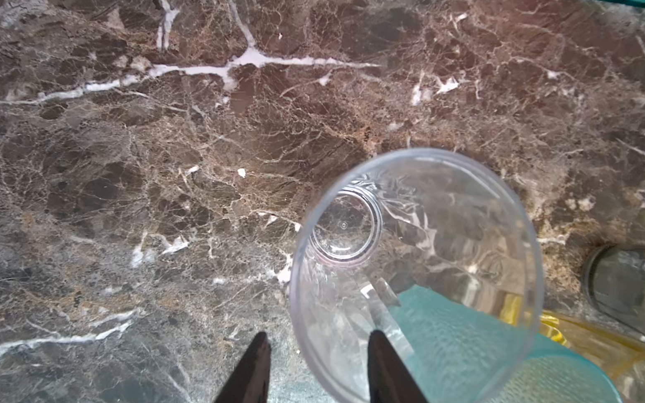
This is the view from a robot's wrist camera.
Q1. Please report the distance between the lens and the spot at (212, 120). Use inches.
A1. 8.4 in

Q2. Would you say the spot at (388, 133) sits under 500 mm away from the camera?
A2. Yes

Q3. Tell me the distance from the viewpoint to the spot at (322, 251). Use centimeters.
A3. 22.4 cm

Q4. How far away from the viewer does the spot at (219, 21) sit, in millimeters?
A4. 210 mm

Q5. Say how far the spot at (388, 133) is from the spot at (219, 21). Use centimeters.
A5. 15.6 cm

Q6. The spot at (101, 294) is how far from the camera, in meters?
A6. 0.210 m

